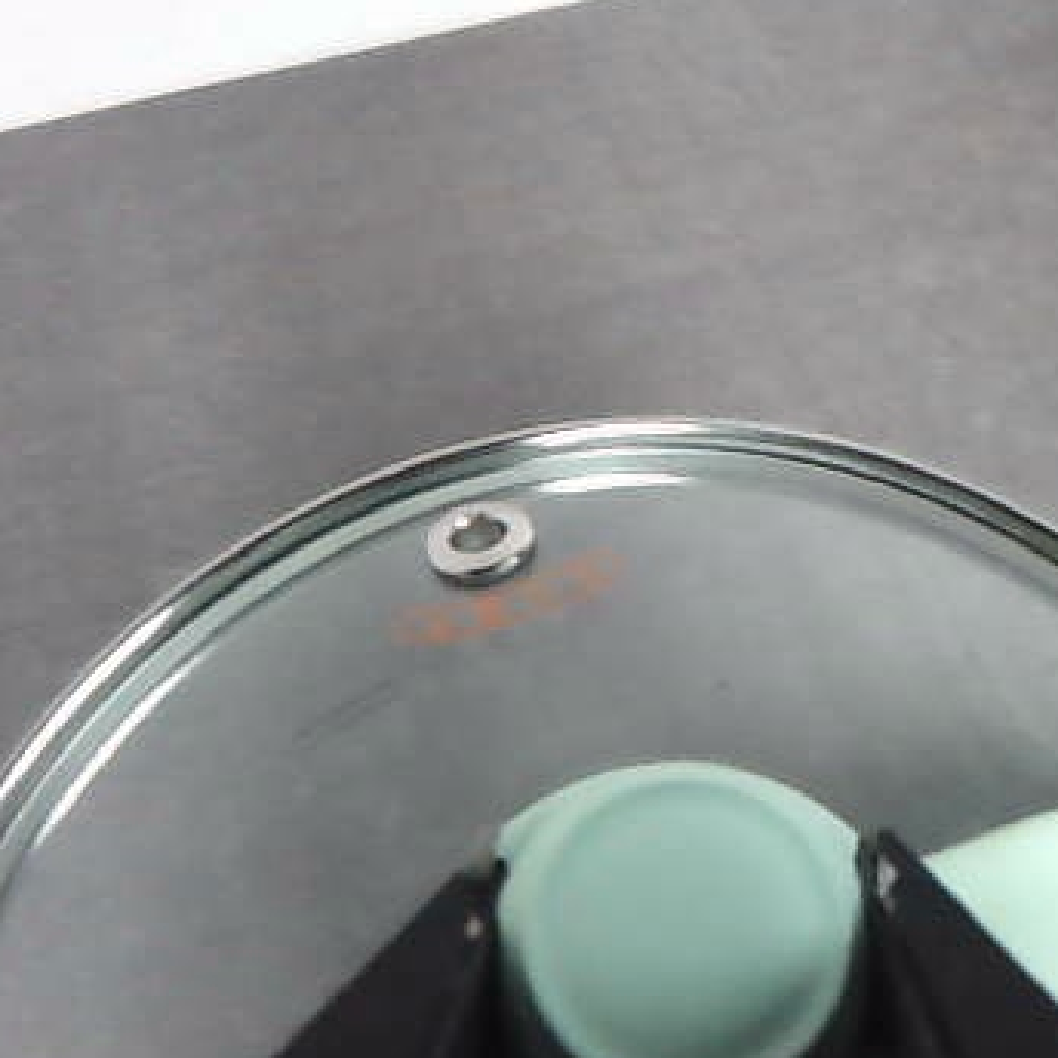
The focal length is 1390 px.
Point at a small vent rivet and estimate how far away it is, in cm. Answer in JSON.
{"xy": [481, 545], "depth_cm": 16.5}
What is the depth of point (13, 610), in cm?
40.6
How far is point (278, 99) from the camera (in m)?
0.513
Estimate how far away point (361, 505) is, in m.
0.167
